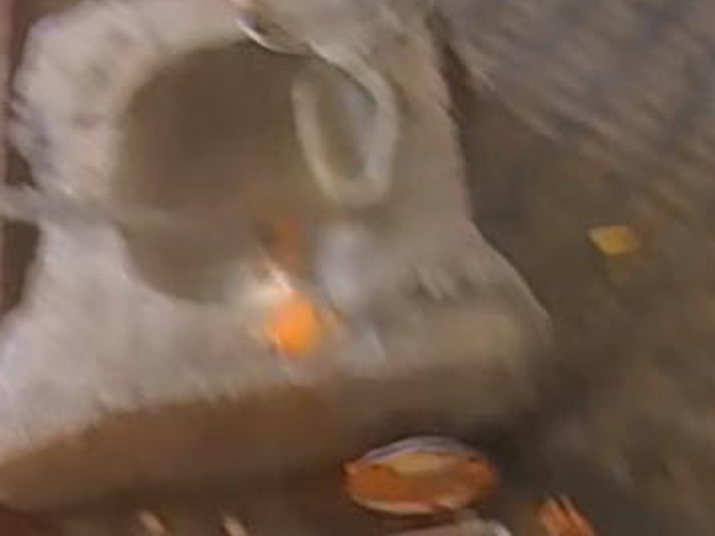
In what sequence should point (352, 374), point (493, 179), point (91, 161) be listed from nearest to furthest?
point (352, 374) → point (91, 161) → point (493, 179)

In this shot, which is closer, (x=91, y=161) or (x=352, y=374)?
(x=352, y=374)

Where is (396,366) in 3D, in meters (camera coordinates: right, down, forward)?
(0.017, 0.043, 0.542)

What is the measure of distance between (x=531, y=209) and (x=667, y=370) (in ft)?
0.397

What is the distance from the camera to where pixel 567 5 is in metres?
0.783

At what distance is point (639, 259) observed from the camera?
2.204ft

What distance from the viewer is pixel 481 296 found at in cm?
54.1

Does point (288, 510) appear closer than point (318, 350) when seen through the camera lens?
No

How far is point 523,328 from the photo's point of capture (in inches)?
21.63

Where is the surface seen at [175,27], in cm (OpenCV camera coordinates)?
(-9.3, -12.3, 64.3)

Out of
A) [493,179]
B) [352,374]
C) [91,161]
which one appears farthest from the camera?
[493,179]

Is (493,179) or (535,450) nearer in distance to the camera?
(535,450)

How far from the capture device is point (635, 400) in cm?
63.0

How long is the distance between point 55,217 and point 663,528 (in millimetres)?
325

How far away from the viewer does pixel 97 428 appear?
55.3cm

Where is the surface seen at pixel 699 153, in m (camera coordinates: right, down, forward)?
(0.196, -0.065, 0.707)

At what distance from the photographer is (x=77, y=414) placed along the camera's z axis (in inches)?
21.30

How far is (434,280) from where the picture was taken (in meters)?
0.542

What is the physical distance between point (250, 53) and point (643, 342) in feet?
0.824

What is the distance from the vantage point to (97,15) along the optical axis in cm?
65.1

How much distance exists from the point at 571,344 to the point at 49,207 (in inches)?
10.64

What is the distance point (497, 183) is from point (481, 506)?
0.194 meters

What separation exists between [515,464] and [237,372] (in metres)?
0.164
